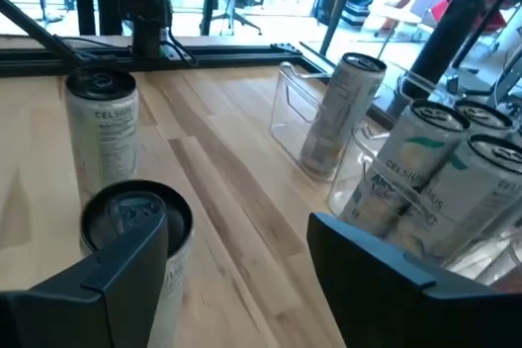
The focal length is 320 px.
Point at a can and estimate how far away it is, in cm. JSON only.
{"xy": [102, 95], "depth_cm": 24.1}
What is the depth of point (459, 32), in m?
1.364
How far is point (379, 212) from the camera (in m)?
0.341
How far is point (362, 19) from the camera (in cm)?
363.5
